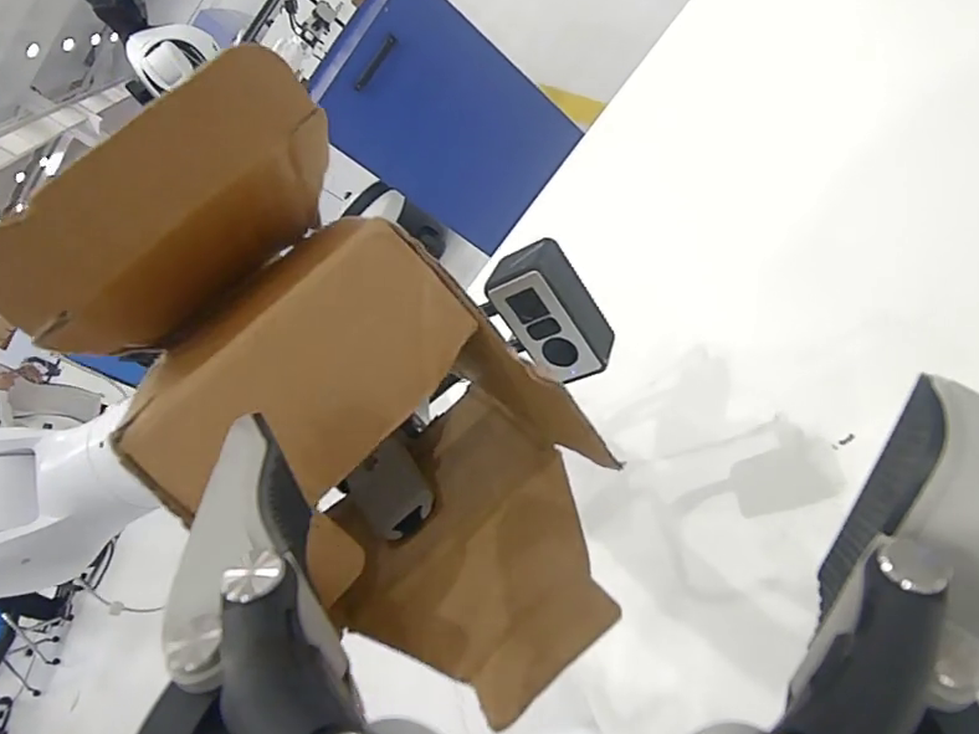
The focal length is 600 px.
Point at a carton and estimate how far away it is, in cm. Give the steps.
Position in the image: (175, 240)
Endpoints: (101, 145), (555, 673)
Size in pixels = √((555 - 101)² + (673 - 145)²) = 696 px
True size ≈ 16.1 cm
Depth = focal length × true size / size in pixels = 600 × 16.1 / 696 = 13.9 cm
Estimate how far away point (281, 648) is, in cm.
7.5
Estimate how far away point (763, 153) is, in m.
0.460
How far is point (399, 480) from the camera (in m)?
0.191
